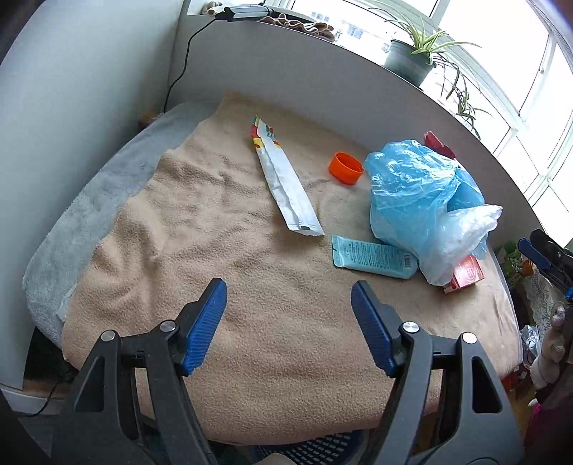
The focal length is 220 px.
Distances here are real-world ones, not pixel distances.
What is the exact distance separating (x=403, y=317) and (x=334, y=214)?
12.9 centimetres

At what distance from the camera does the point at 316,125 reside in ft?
1.24

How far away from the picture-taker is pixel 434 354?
56 mm

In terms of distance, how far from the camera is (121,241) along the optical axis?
0.14 meters

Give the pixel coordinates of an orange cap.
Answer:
(346, 167)

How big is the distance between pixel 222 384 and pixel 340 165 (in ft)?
0.88

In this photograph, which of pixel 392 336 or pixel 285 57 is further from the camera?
pixel 285 57

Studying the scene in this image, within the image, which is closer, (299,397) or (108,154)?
(299,397)

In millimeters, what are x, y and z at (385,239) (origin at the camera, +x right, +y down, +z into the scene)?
(101, 13, 213)

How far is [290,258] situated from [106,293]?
152 millimetres

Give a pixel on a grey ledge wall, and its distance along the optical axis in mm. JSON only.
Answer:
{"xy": [322, 82], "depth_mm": 321}

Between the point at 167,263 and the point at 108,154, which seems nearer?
the point at 167,263

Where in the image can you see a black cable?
[186, 60]

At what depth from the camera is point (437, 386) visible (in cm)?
13.1

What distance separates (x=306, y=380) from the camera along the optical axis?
124mm

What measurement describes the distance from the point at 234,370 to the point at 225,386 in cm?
1.3

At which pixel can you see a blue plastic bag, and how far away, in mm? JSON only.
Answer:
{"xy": [415, 193], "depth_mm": 159}

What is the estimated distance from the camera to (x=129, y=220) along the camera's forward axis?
150 mm

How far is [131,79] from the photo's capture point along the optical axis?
221 mm

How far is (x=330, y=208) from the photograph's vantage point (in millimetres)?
241

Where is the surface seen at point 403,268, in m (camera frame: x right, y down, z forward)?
(0.121, 0.043, 0.205)

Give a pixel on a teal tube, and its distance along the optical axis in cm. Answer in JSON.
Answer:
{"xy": [374, 257], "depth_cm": 20.3}

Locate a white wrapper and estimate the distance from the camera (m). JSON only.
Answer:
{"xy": [287, 182], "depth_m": 0.235}
